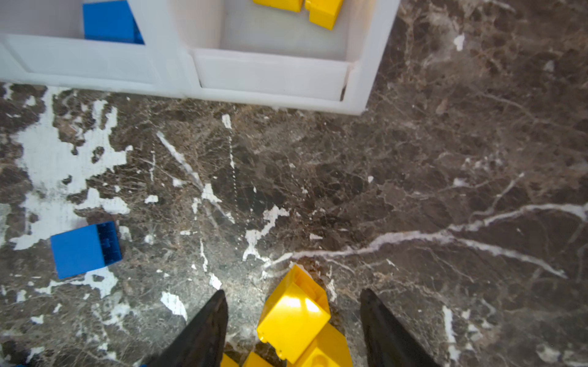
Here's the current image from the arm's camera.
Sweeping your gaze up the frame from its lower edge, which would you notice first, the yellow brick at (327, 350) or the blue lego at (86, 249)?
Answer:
The yellow brick
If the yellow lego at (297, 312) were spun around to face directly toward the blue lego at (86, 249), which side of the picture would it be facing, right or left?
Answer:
Left
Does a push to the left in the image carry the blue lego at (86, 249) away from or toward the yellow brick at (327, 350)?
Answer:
Away from
